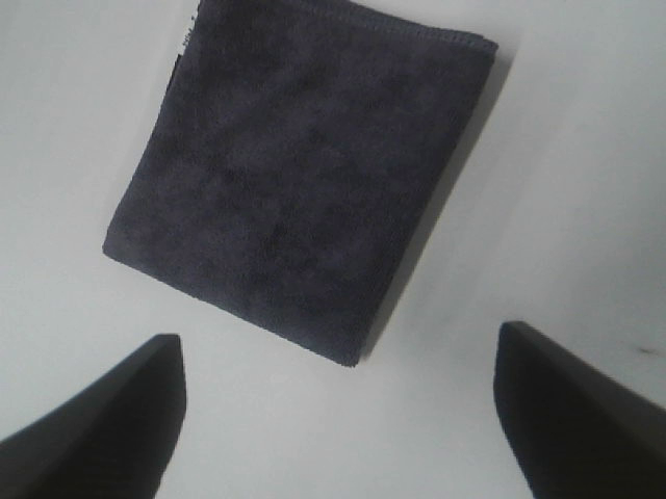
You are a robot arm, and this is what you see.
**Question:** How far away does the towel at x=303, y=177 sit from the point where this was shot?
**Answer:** 239 millimetres

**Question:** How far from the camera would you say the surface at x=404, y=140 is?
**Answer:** 227 millimetres

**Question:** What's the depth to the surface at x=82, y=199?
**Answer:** 285 millimetres

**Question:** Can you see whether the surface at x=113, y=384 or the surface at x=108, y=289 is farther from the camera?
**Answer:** the surface at x=108, y=289

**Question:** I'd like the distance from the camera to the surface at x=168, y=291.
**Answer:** 270 millimetres

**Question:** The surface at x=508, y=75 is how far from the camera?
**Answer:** 242 millimetres

